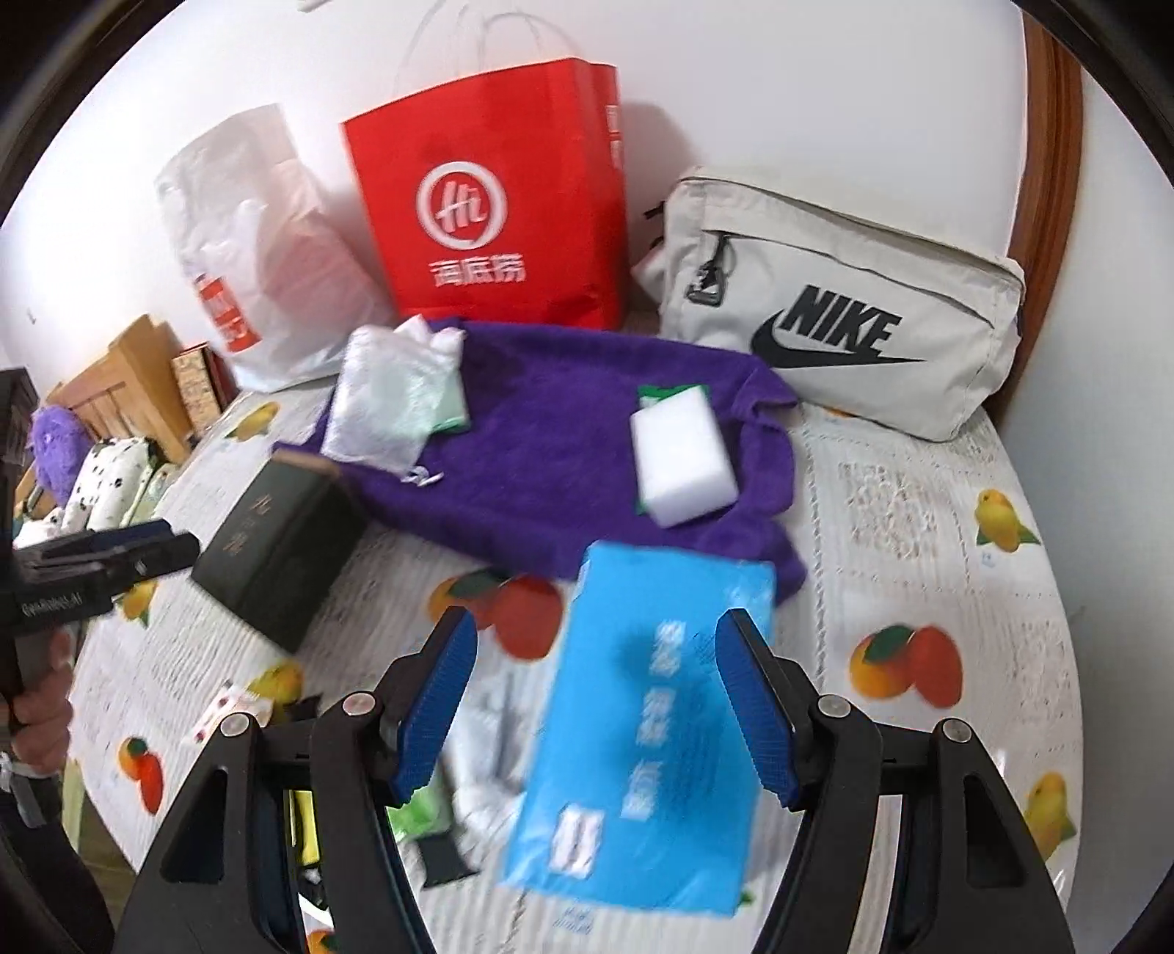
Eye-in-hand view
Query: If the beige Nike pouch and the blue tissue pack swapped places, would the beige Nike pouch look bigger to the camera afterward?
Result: Yes.
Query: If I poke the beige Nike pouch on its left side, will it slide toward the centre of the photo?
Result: No.
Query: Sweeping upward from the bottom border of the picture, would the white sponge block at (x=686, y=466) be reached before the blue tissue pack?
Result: No.
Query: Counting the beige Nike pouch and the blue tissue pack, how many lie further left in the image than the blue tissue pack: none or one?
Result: None.
